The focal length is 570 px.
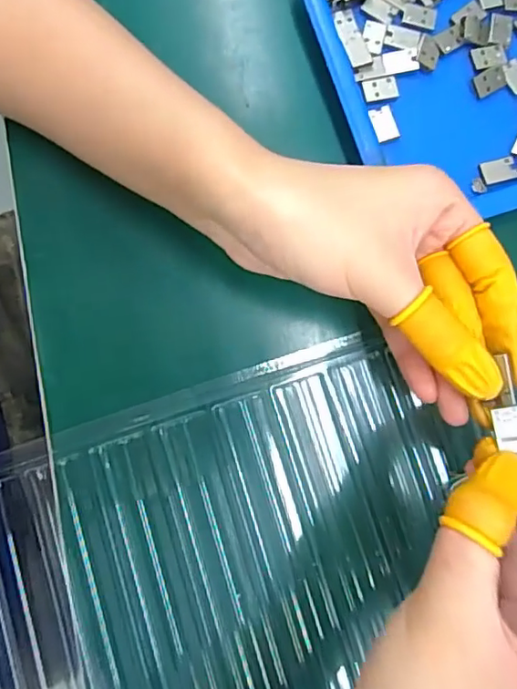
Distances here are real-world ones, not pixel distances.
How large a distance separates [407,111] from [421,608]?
0.221 meters

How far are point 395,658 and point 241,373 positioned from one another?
0.133 metres

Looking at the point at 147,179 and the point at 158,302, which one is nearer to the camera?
the point at 147,179

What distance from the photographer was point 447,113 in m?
0.274

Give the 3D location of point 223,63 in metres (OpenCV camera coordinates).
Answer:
(-0.018, -0.152, 0.282)

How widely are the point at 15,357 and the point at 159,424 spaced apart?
19.4 cm

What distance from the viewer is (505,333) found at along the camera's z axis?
0.202 m

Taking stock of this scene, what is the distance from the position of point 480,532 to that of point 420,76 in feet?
0.720

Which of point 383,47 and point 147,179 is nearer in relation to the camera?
point 147,179

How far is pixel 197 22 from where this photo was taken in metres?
0.285

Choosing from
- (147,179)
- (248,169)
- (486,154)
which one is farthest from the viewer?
(486,154)

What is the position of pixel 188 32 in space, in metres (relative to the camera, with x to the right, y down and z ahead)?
(-0.038, -0.171, 0.285)

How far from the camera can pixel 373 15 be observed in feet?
0.902

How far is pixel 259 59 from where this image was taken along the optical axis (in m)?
0.282

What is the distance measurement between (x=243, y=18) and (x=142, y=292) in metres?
0.156

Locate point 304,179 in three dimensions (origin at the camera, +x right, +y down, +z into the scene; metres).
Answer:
(0.017, -0.063, 0.203)

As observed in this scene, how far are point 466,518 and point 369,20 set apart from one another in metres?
0.243

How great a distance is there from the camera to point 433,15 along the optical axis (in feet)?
0.895

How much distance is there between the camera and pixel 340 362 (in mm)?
275

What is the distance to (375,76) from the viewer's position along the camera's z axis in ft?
0.895

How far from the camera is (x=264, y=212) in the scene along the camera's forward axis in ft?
0.649

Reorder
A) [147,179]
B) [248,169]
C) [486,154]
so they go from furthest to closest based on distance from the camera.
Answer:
[486,154] > [147,179] > [248,169]
